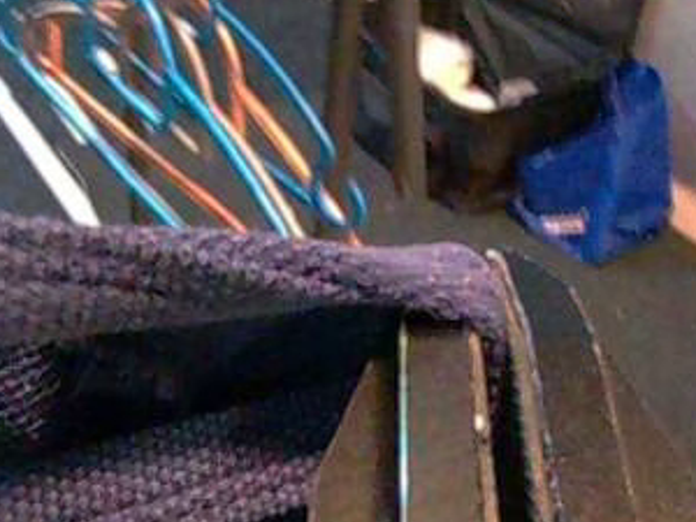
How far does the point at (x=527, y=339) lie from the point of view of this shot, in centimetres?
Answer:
8.1
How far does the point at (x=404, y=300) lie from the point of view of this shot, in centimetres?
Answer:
8.2
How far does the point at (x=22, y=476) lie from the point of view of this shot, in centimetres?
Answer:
8.8
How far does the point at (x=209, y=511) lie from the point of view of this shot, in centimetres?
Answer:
9.1
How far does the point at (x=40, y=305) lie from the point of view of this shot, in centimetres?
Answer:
7.0
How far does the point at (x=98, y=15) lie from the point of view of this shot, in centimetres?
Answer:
39.6
